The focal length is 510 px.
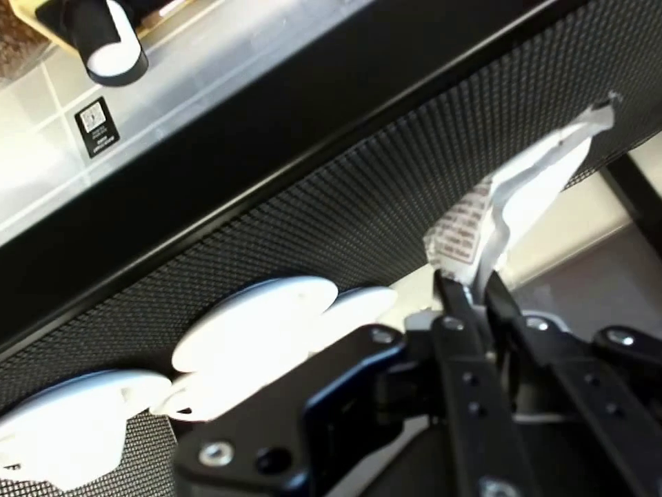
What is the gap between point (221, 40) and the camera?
67.6cm

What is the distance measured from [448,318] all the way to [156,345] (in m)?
0.265

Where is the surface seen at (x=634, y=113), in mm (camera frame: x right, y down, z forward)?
(236, -105, 377)

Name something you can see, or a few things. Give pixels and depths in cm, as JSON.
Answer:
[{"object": "crumpled white sachet", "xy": [522, 188], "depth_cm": 14.8}]

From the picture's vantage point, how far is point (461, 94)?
22.6 cm

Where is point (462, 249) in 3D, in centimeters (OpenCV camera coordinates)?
(4.1, 0.0, 15.4)

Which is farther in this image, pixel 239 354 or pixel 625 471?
pixel 239 354

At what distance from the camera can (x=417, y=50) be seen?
21.0 cm

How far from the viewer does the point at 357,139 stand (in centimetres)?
22.4

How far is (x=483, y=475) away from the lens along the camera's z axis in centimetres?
6.9

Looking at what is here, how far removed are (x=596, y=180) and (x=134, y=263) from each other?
0.439 meters

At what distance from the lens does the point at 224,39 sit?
2.214ft

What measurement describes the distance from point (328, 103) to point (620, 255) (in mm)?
384

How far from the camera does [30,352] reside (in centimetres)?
26.1

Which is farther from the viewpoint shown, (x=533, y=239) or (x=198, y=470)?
(x=533, y=239)

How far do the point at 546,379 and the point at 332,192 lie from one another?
0.171 m

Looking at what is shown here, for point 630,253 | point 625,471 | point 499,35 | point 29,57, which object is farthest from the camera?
point 29,57

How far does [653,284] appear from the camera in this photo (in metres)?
0.457
